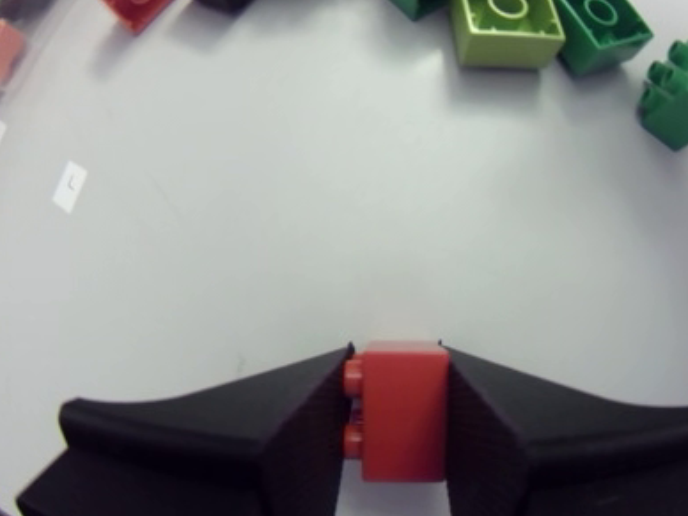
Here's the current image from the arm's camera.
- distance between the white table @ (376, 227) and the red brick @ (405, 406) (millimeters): 56
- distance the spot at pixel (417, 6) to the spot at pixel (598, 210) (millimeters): 93
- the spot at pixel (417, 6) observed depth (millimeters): 117
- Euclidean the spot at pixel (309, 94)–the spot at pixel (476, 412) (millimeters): 109
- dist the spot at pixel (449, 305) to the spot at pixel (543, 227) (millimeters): 39
